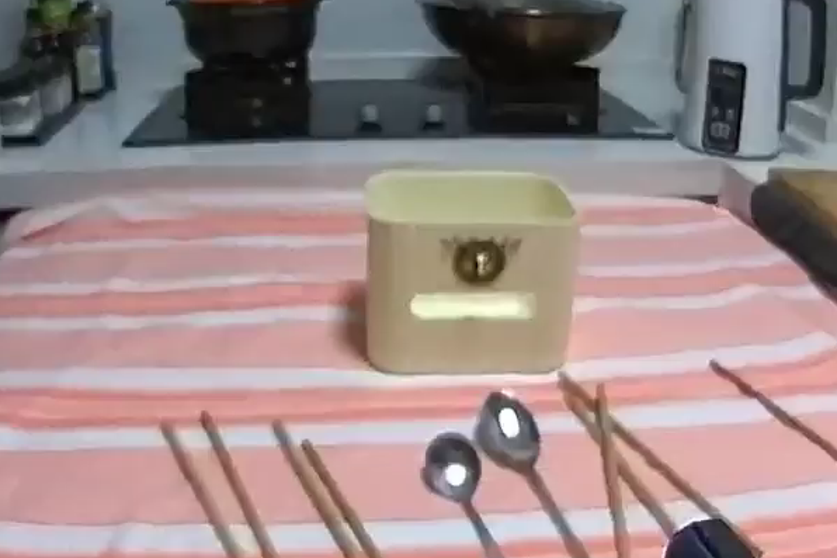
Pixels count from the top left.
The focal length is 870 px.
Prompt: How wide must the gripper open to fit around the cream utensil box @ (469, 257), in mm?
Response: 159 mm

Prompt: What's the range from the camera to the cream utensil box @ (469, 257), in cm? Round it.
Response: 63 cm

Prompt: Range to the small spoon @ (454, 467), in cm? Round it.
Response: 53 cm

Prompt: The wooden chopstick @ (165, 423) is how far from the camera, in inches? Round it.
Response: 24 in

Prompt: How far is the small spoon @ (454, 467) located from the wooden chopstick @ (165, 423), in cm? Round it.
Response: 21 cm

